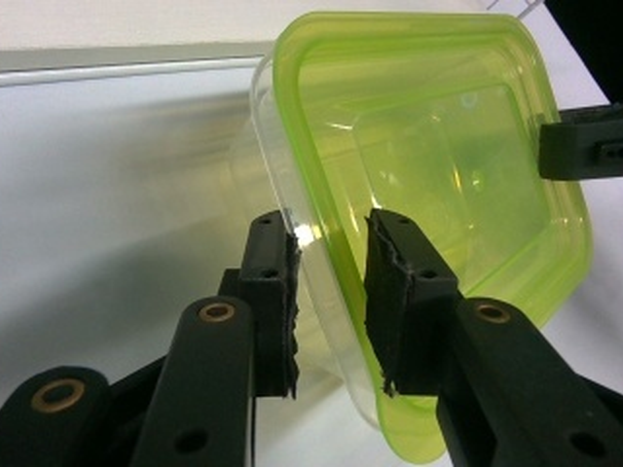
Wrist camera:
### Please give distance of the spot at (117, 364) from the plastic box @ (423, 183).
13.7 cm

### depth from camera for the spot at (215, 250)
14.2 cm

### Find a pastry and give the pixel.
I can't find the pastry in this picture.

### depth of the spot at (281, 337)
7.7 cm

